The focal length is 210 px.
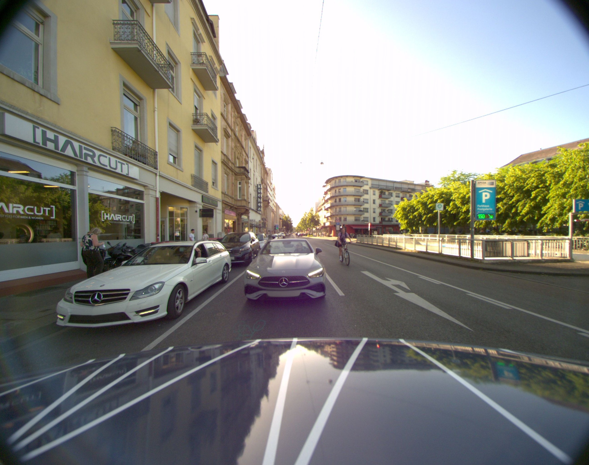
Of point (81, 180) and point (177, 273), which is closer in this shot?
point (177, 273)

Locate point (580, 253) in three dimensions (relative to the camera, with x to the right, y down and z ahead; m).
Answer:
(18.32, 1.18, 13.31)

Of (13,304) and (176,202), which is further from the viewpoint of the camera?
(176,202)

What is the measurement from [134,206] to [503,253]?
1670 centimetres

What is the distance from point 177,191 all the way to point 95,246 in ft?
21.3

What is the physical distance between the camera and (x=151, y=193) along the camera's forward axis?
9.72 metres

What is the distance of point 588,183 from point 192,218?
2492 centimetres

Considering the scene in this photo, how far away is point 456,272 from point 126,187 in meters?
14.2

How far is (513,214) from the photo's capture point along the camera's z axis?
18.7 metres

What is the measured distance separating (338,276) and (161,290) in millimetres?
5718

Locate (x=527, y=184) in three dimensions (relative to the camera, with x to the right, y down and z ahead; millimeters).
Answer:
(20223, -4377, 18050)

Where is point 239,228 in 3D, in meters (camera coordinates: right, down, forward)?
(-6.93, -0.75, 25.54)

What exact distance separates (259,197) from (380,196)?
4436 centimetres

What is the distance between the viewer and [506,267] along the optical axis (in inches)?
358

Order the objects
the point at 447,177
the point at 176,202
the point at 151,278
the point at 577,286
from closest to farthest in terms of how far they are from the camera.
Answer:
1. the point at 151,278
2. the point at 577,286
3. the point at 176,202
4. the point at 447,177

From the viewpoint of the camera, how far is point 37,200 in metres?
9.62

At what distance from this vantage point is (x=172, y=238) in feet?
49.9

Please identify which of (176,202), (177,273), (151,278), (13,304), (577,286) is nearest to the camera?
(151,278)

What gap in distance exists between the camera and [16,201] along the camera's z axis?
29.1ft

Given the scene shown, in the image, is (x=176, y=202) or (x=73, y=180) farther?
(x=176, y=202)

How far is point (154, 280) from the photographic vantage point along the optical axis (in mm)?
3892

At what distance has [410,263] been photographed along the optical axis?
36.4 feet

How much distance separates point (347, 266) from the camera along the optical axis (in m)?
9.75
